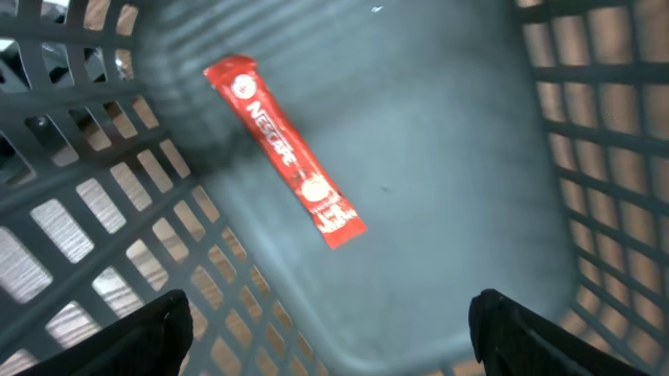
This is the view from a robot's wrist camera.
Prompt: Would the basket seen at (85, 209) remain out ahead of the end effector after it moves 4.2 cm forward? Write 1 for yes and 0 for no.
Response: 1

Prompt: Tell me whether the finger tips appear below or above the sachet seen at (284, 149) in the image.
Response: Below.

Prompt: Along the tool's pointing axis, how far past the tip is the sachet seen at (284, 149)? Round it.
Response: 16 cm.

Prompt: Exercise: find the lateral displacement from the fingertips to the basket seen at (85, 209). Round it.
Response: Left: 11 cm.

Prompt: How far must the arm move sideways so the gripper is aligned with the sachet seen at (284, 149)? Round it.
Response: Left: 4 cm.

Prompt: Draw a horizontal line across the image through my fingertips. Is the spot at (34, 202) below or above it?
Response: Above.

